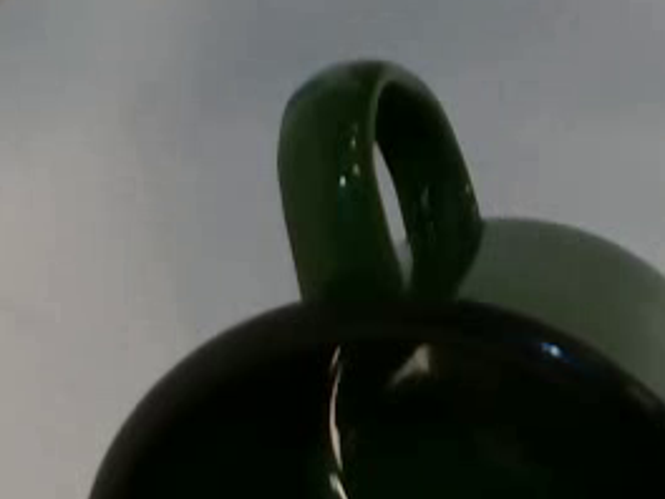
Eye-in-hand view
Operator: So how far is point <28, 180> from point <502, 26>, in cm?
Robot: roughly 11.6 centimeters
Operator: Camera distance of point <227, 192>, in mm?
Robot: I'd say 347 millimeters.
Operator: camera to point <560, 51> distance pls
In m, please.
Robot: About 0.323 meters from the camera.
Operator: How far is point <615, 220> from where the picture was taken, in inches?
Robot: That's 12.5 inches.
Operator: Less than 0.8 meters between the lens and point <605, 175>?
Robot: Yes.
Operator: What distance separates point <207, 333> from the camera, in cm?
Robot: Its depth is about 34.6 centimeters.
